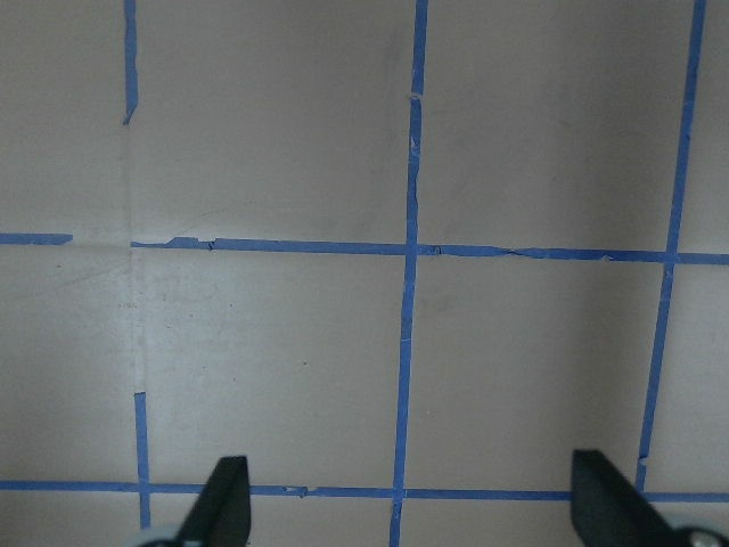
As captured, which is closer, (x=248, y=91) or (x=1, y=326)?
(x=248, y=91)

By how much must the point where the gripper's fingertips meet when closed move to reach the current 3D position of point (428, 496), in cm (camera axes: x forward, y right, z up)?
(35.7, 4.9, -16.0)

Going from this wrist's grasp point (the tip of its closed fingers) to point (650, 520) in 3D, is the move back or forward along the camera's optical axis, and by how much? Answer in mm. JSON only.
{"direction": "back", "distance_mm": 50}

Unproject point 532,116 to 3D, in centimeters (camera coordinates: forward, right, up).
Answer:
(45.9, 14.3, 13.6)

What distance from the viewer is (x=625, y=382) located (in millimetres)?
501

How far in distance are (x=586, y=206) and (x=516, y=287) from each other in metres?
0.094

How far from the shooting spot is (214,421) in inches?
19.67

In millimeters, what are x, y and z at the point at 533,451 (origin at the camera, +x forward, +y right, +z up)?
(511, 161, -172)

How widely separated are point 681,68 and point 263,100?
36.1cm

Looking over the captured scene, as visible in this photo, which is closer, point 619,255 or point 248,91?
point 248,91

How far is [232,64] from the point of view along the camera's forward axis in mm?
447

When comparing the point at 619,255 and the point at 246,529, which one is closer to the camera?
the point at 246,529

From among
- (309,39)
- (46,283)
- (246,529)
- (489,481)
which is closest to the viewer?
(246,529)

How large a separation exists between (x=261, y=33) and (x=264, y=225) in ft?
0.525

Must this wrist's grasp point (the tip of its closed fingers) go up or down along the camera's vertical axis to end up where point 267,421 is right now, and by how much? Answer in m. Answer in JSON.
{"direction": "down", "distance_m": 0.082}

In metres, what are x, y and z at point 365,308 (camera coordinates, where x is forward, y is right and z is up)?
(0.484, -0.002, -0.032)

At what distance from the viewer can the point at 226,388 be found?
49.5 cm

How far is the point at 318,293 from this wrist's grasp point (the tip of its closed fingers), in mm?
328

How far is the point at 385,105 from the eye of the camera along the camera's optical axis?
45.5 centimetres

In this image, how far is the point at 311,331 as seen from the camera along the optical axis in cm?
48.7

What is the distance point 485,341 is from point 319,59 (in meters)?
0.289

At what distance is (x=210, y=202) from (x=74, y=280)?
0.143 metres

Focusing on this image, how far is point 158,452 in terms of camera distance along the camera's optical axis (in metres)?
0.504

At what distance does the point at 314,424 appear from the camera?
0.502m

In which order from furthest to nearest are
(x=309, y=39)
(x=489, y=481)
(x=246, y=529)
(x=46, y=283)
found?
(x=489, y=481)
(x=46, y=283)
(x=309, y=39)
(x=246, y=529)

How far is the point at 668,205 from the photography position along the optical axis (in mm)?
474

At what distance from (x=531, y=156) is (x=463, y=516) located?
0.350m
